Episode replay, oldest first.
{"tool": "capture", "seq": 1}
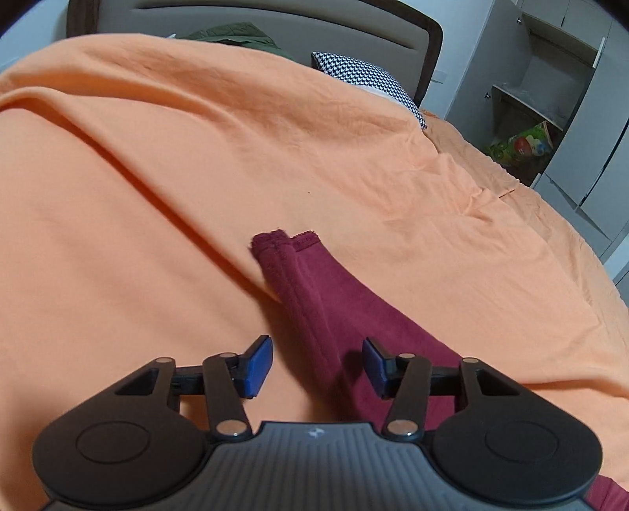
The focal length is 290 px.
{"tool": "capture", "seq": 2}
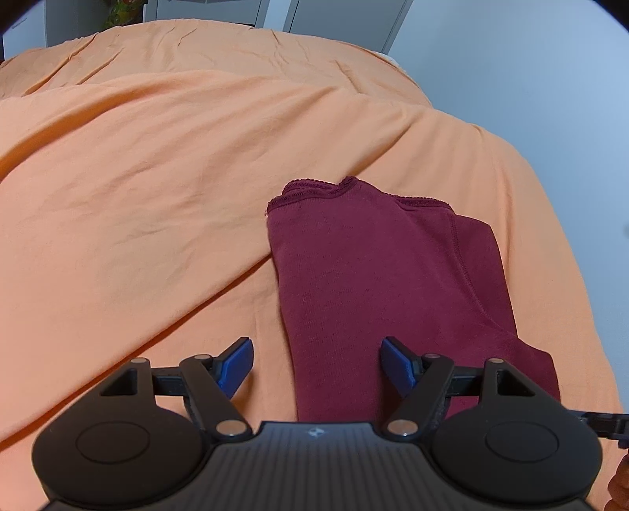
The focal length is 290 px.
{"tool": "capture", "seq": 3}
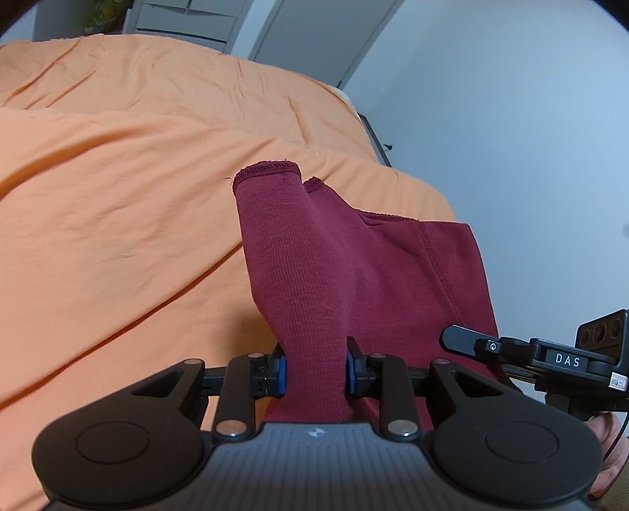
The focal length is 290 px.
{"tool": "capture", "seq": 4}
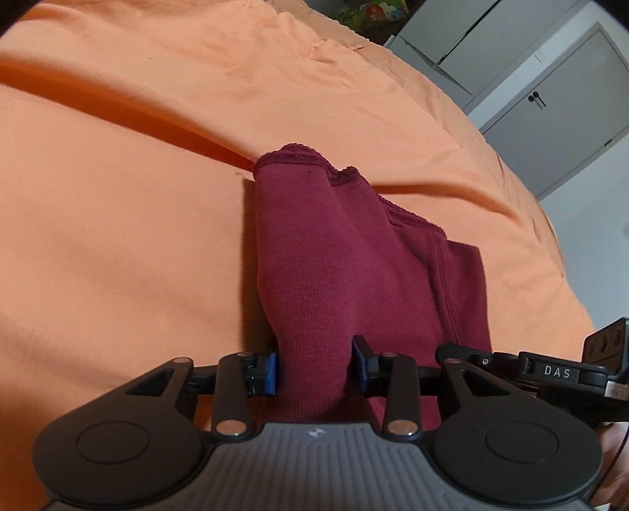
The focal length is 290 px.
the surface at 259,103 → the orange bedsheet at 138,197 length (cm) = 16.8
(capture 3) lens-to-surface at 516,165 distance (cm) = 123.8
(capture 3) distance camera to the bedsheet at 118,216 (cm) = 32.0
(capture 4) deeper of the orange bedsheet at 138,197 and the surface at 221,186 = surface at 221,186
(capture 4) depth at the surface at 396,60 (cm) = 106.3
